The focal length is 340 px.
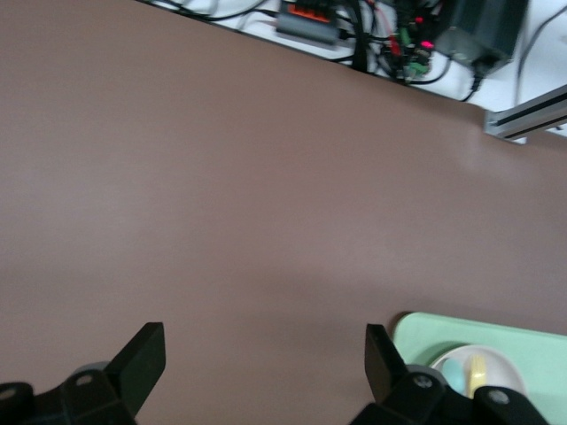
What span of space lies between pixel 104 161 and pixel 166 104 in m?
0.11

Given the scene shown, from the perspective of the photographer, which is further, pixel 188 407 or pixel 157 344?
pixel 188 407

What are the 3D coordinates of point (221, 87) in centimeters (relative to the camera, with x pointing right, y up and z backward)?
(-9.0, 17.8, -47.2)

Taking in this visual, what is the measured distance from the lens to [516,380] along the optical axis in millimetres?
508

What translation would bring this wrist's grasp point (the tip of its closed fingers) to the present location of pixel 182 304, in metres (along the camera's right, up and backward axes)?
(-0.123, -0.050, -0.274)

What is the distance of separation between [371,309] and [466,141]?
315 mm

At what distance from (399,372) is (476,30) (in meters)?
0.58

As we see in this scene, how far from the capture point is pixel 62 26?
432mm

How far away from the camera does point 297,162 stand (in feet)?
1.60

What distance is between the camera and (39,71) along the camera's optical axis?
42.2cm

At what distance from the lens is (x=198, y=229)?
1.477 ft

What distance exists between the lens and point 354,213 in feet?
1.65

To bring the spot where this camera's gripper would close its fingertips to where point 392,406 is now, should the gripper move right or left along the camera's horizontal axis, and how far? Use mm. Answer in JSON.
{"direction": "right", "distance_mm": 38}

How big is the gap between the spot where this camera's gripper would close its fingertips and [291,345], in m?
0.32

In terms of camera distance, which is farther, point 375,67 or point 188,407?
point 375,67

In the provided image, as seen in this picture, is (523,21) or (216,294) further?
(523,21)

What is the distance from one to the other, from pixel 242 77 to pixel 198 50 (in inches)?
2.71

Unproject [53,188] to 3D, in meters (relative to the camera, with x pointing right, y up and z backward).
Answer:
(-0.284, 0.034, -0.416)

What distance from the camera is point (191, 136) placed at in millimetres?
458

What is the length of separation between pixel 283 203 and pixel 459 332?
333 millimetres

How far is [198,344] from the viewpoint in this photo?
0.44 metres

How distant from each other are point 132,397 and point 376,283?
16.72 inches

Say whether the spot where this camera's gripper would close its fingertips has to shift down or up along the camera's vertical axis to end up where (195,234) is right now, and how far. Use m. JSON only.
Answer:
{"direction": "up", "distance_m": 0.039}

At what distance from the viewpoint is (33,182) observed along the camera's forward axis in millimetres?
411

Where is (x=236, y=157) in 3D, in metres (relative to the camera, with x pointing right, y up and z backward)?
(-0.067, 0.081, -0.470)

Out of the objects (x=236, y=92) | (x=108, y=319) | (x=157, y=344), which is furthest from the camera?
(x=236, y=92)

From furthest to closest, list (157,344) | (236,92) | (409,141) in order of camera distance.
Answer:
(409,141)
(236,92)
(157,344)
